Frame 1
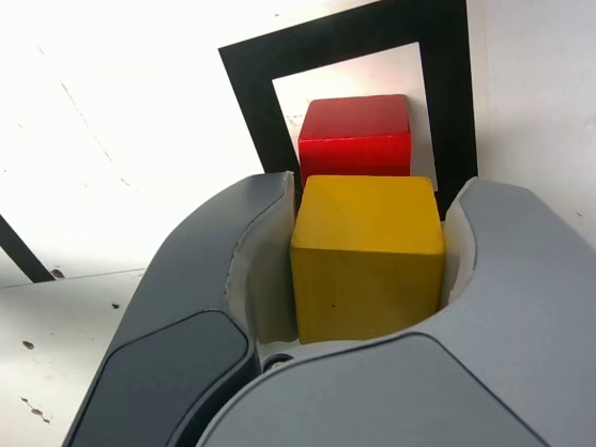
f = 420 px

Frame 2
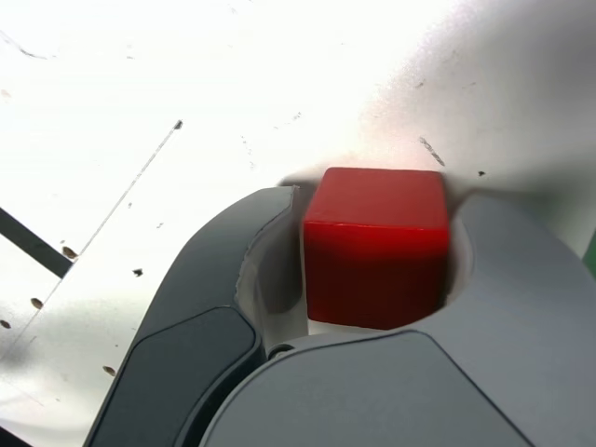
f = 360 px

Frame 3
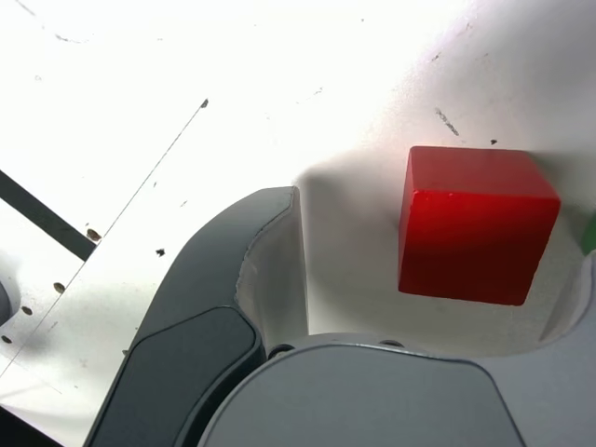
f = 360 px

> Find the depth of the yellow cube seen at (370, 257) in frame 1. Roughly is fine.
Depth: 10 centimeters.
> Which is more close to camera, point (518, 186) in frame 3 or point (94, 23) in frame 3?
Going with point (518, 186) in frame 3.
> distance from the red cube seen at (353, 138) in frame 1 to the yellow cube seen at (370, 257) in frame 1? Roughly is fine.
Looks like 6 centimeters.
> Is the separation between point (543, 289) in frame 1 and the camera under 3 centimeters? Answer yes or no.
No
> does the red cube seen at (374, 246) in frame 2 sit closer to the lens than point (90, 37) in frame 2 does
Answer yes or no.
Yes
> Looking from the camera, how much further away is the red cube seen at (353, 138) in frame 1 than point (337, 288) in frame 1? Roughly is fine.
About 4 centimeters.
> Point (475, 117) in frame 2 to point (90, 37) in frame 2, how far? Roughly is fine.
About 14 centimeters.
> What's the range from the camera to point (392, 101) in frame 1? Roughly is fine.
Looks like 17 centimeters.
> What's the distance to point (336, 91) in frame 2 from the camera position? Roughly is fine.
About 12 centimeters.
